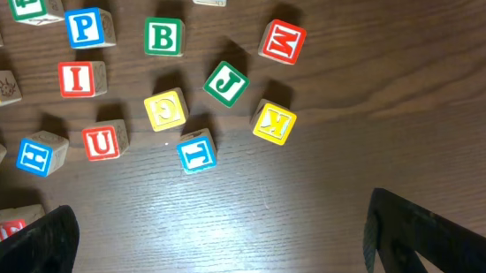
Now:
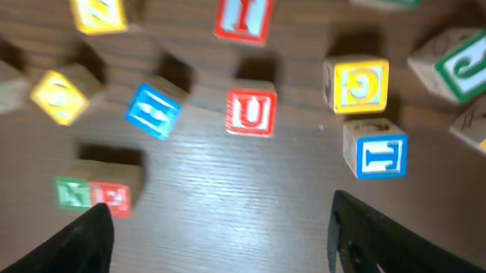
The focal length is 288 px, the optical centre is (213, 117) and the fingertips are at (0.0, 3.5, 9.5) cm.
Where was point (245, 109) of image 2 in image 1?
[96, 141]
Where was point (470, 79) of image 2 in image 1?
[228, 91]
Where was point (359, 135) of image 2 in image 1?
[178, 143]
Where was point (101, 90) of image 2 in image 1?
[3, 150]
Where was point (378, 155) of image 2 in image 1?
[194, 154]
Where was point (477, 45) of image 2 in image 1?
[223, 71]
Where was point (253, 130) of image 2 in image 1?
[105, 155]
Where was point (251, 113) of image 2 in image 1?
[101, 144]
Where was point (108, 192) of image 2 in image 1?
[11, 228]
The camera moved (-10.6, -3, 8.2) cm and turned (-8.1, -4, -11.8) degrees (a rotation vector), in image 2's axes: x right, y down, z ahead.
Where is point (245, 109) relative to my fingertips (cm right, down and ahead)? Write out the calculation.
Match in image 1: (96, 141)
Lens distortion: small
Corrected for the turn = (96, 141) rotated by (8.1, 4, 11.8) degrees = (120, 79)
Disparity in x = 120 - 245 = -125 px
Pixels from centre = 120 - 213 = -93 px
Depth = (focal length * move right - pixels from centre * move ahead) / disparity = (288 * (-10.6) - (-93) * 8.2) / (-125) = (-3052.8 - (-762.6)) / (-125) = -2290.2 / (-125) = 18.3 cm
Right of the camera = (x - centre x) * depth / focal length = (245 - 213) * 18.3 / 288 = 2.0 cm
Down from the camera = (y - centre y) * depth / focal length = (109 - 117) * 18.3 / 288 = -0.5 cm
Offset = (right, down, depth) - fingertips = (2.0, -0.5, 18.3) - (0.0, 3.5, 9.5) = (2.0, -4.0, 8.8) cm
Would the fingertips close on that exact spot? no
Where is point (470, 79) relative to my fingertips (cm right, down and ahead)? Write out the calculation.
Match in image 1: (228, 91)
Lens distortion: small
Corrected for the turn = (228, 91) rotated by (8.1, 4, 11.8) degrees = (258, 55)
Disparity in x = 258 - 470 = -212 px
Pixels from centre = 258 - 213 = 45 px
Depth = (focal length * move right - pixels from centre * move ahead) / disparity = (288 * (-10.6) - 45 * 8.2) / (-212) = (-3052.8 - 369) / (-212) = -3421.8 / (-212) = 16.1 cm
Right of the camera ~ 14.6 cm
Down from the camera ~ -2.2 cm
Offset = (right, down, depth) - fingertips = (14.6, -2.2, 16.1) - (0.0, 3.5, 9.5) = (14.6, -5.7, 6.6) cm
Would the fingertips close on that exact spot? no
